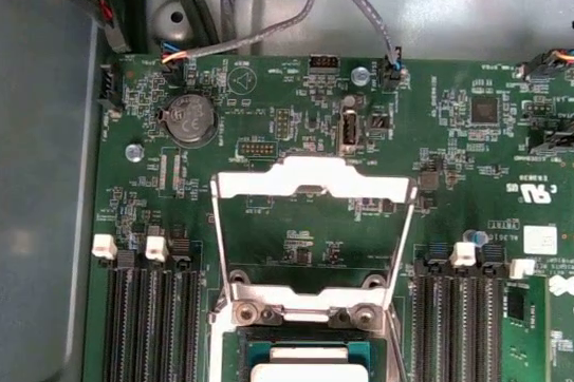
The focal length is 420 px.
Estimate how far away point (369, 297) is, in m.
0.159
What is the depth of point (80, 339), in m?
0.171
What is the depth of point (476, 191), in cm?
17.1
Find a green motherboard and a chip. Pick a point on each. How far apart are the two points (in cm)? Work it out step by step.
Green motherboard: at (505, 352), depth ≈ 15.9 cm
Chip: at (484, 107), depth ≈ 17.4 cm
Difference across the image ≈ 9.9 cm
Depth difference = 17.4 − 15.9 = 1.5 cm
Straight-line distance = √(difference across the image² + depth difference²) = √(9.9² + 1.5²) = 10.0 cm
